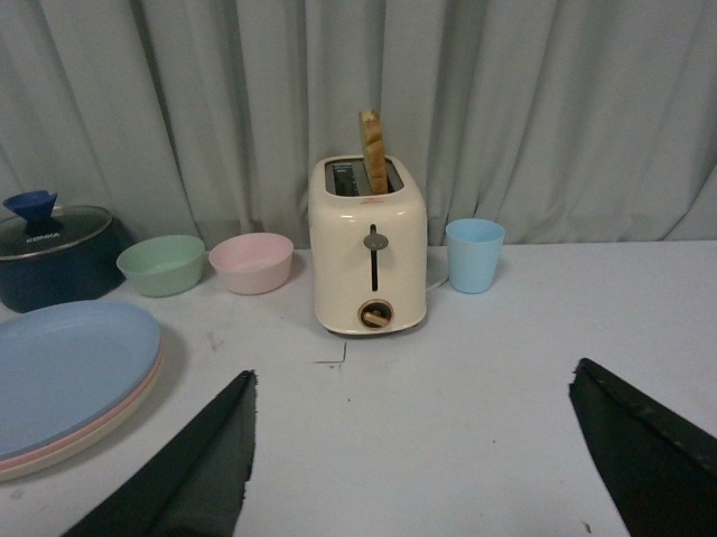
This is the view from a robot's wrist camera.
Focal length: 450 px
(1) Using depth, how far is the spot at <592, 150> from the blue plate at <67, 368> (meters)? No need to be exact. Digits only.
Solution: 0.72
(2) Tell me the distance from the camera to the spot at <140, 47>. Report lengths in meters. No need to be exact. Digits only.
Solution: 0.55
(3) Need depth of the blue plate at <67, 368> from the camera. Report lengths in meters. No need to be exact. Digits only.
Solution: 0.48
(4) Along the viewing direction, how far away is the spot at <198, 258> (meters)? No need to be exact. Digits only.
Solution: 0.63
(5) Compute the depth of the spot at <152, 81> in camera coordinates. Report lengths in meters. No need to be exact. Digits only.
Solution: 0.58
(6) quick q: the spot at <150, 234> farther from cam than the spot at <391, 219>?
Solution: Yes
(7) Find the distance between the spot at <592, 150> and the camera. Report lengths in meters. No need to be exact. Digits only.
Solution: 0.62
